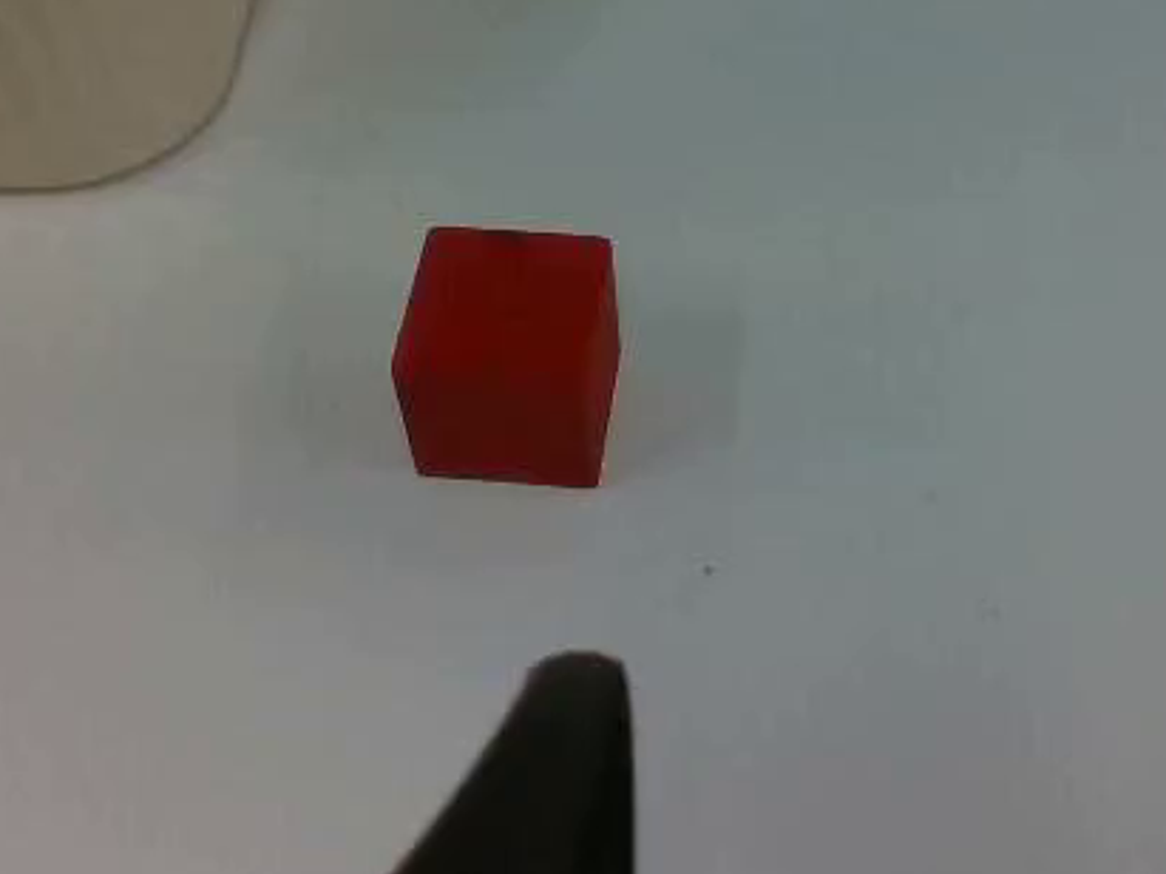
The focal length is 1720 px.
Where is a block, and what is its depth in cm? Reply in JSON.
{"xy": [512, 330], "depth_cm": 43.7}
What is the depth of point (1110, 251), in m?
0.515
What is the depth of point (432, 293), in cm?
44.5
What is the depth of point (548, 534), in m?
0.456
